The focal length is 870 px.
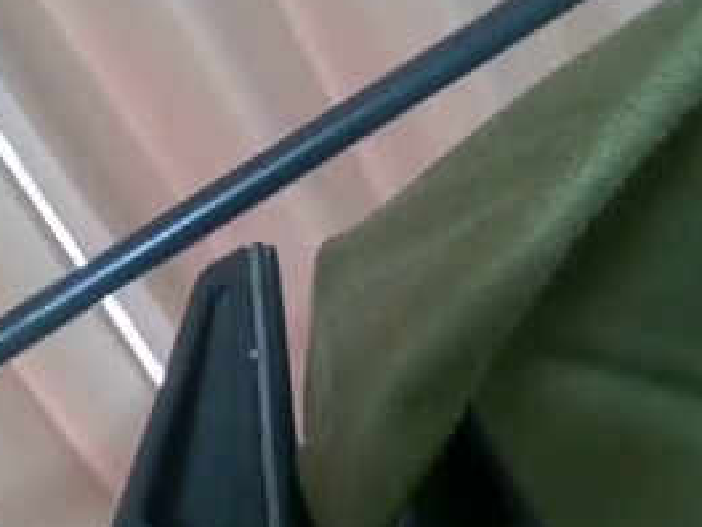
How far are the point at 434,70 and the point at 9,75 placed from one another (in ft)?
1.206

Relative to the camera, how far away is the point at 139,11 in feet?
2.091

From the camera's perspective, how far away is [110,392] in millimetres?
727

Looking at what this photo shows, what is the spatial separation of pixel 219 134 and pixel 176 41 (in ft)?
0.259

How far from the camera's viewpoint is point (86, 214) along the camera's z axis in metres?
0.675

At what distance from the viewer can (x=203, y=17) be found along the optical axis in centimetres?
65.4

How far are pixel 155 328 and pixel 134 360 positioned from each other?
33mm

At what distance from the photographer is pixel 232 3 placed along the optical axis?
658mm

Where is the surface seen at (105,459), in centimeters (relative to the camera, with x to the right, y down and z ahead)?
(-22.2, 17.5, 74.8)

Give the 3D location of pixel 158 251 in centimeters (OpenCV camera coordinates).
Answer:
(-8.9, -0.6, 38.9)

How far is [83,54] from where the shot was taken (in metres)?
0.634

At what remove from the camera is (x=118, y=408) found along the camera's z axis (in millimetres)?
738

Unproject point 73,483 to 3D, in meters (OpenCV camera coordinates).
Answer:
(-0.253, 0.199, 0.750)

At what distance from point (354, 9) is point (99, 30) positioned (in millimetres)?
198

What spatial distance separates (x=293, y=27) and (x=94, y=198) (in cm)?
20.5

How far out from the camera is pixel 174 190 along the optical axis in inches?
27.49

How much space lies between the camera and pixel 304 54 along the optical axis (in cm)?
69.0
